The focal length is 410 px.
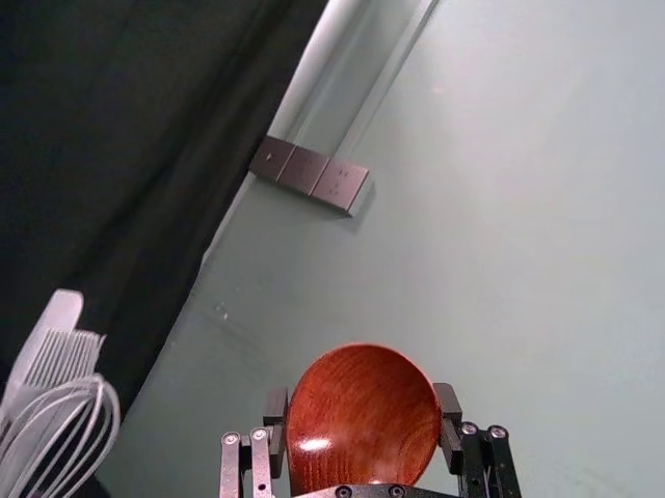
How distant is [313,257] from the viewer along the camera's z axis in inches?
31.41

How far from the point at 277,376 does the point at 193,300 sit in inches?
10.44

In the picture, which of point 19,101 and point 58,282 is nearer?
point 19,101

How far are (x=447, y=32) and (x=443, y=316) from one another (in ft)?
1.86

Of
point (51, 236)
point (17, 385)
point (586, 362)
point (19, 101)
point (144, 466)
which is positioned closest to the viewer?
point (17, 385)

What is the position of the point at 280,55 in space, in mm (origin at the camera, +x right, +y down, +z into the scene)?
(-112, -420, 878)

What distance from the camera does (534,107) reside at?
707mm

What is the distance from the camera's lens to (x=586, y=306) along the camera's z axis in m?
0.60

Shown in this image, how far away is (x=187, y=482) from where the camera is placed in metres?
0.77

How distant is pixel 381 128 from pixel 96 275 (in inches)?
24.83

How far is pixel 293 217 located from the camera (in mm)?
841

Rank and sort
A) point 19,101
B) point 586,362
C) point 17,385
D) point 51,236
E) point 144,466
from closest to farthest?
point 17,385
point 586,362
point 19,101
point 51,236
point 144,466

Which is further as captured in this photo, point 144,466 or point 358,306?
point 144,466

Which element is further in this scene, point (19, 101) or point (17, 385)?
point (19, 101)

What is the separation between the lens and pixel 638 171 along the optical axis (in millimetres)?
619

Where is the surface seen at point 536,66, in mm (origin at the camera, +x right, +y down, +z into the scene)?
(366, -327, 724)

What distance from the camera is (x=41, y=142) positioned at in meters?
0.66

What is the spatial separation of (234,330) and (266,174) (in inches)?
12.82

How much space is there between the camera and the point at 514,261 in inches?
25.74

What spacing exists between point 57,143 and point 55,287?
0.864 ft

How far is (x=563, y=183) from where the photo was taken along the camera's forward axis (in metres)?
0.66

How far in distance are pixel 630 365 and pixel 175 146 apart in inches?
33.37

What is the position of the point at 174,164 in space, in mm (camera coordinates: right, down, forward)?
(-316, -172, 818)
